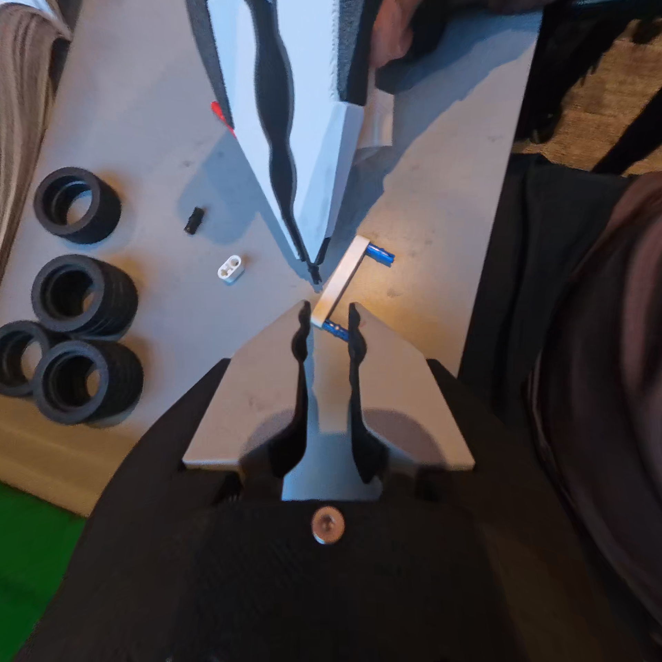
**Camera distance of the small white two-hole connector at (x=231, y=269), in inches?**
about 6.1 inches

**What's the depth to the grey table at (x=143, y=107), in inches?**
about 7.0 inches

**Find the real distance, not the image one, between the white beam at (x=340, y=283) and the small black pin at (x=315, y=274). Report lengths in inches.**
about 0.6 inches

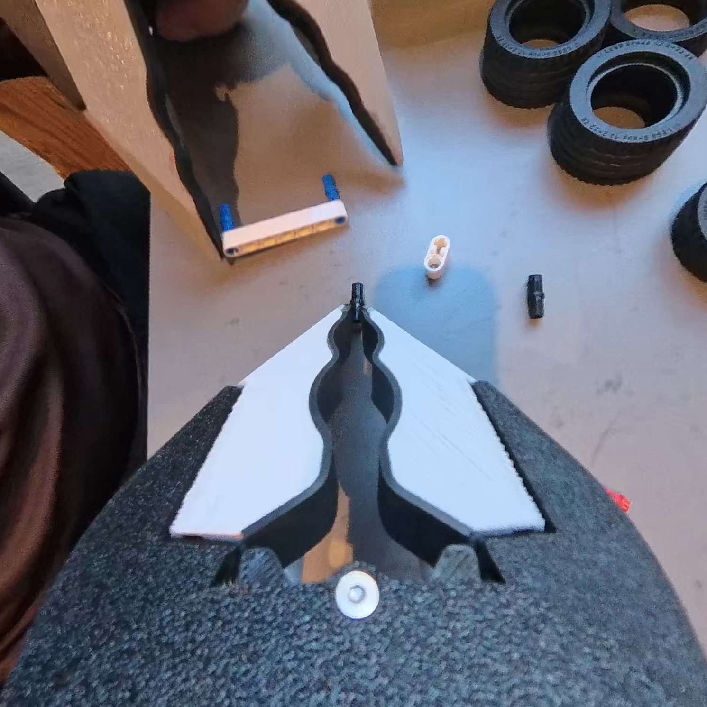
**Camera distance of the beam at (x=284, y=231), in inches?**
about 6.5 inches

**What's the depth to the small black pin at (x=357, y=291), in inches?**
about 5.9 inches

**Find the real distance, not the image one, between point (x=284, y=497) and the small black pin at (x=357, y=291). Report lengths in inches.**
about 3.8 inches

